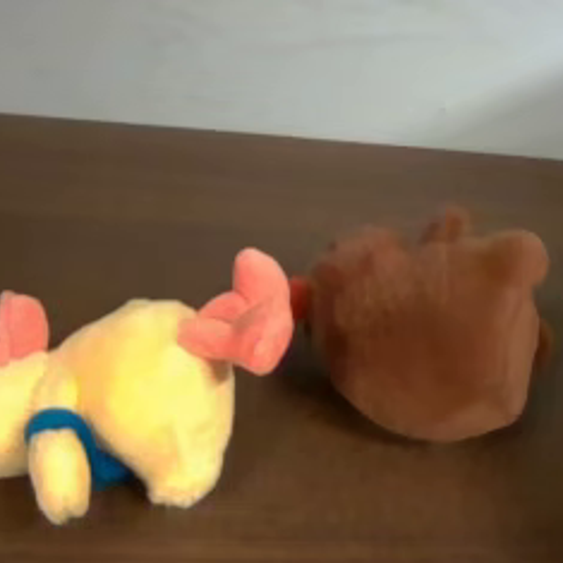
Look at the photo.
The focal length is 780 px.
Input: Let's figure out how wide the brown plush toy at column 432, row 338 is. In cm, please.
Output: Somewhere near 9.5 cm.
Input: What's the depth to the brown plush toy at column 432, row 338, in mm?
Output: Roughly 325 mm.
